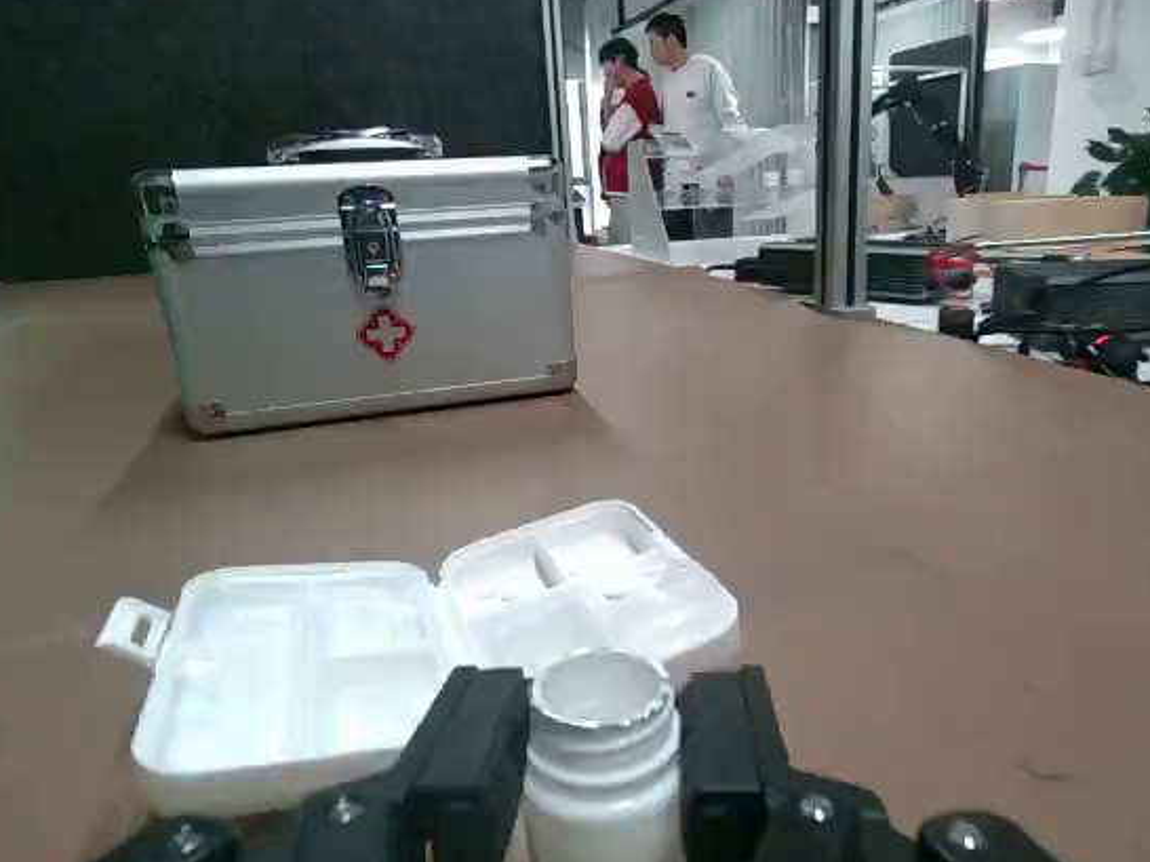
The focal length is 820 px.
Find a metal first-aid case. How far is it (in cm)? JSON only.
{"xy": [331, 291], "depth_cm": 49.7}
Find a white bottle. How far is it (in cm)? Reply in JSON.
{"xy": [603, 782], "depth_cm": 13.0}
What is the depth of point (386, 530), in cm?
36.1
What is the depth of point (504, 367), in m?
0.550
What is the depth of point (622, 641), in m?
0.228
